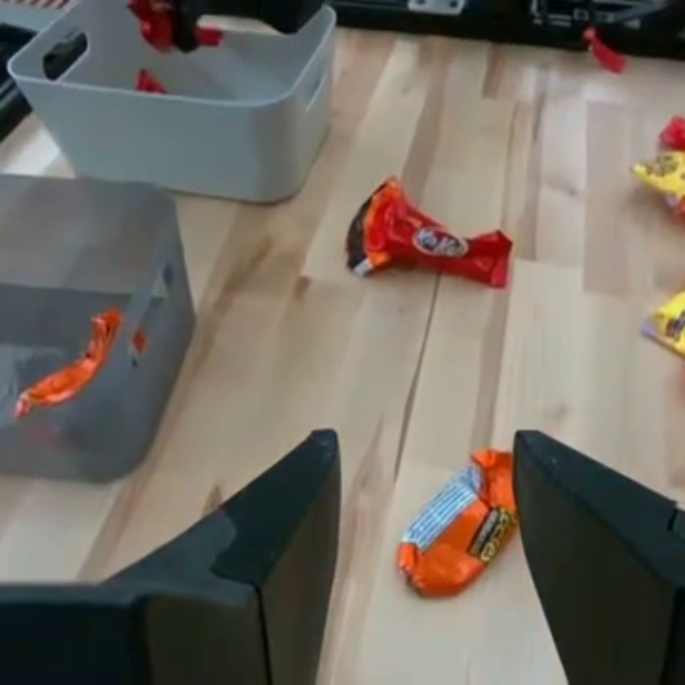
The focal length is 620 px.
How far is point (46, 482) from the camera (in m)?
0.304
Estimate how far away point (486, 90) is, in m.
0.515
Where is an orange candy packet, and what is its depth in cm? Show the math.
Location: (461, 526)
Opposite edges: (434, 496), (500, 553)
Apparent size = sqrt((500 - 434)**2 + (553 - 496)**2) = 87 px
True size ~ 3.8 cm
Depth = focal length * true size / apparent size = 620 * 3.8 / 87 = 27.1 cm
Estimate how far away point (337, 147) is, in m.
0.469
